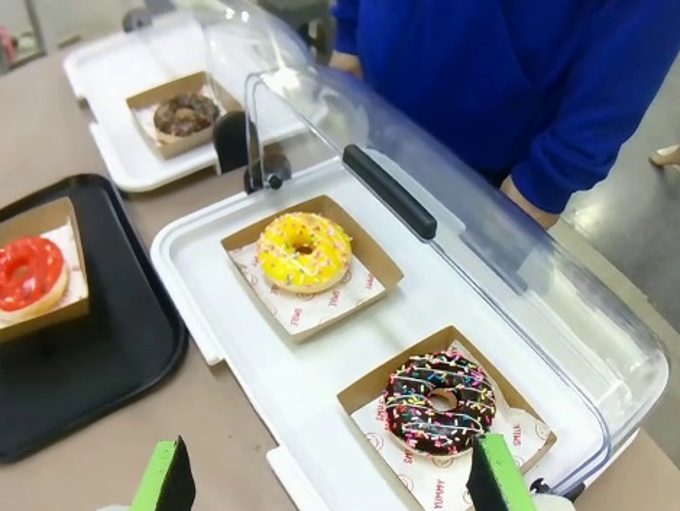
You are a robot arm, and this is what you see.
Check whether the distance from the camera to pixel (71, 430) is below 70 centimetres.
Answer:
yes
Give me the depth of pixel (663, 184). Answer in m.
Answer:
2.089
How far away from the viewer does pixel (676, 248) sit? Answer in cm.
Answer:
180.6
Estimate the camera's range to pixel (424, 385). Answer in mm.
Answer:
414
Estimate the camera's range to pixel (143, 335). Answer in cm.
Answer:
48.8
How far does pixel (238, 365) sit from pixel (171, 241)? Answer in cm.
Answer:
16.5
